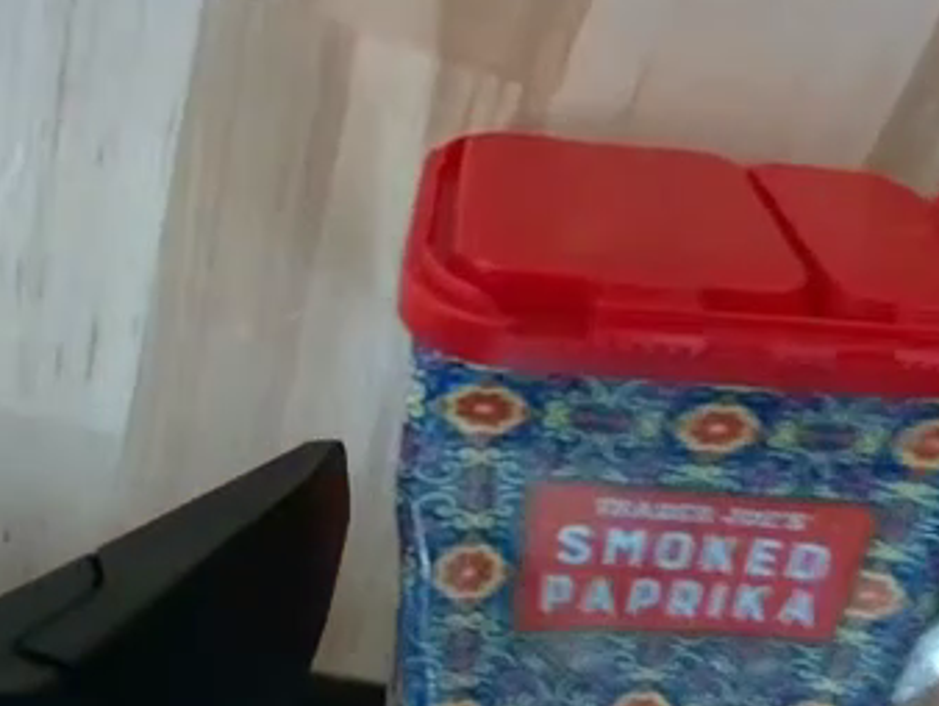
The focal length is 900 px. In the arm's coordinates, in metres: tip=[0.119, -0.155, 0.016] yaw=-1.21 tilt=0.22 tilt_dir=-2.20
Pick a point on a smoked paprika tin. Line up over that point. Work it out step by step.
Smoked paprika tin: pixel (715, 476)
Where the gripper would land: (660, 475)
Gap right in the picture ≈ 0.002 m
Gap up in the picture ≈ 0.013 m
Picture right, in the arm's axes = (cos(yaw), sin(yaw)) = (cos(-1.21), sin(-1.21)) = (0.353, -0.936)
Picture up, in the arm's axes = (-sin(yaw), cos(yaw)) = (0.936, 0.353)
Move = gap right · picture right + gap up · picture up = 0.002 · (0.353, -0.936) + 0.013 · (0.936, 0.353) = (0.013, 0.003) m
Target = tip + move = (0.119, -0.155) + (0.013, 0.003) = (0.132, -0.152) m
Length of the move = √(0.013² + 0.003²) = 0.013 m
Lined up to begin with (within 0.02 m)? 0.013 < 0.02, so yes
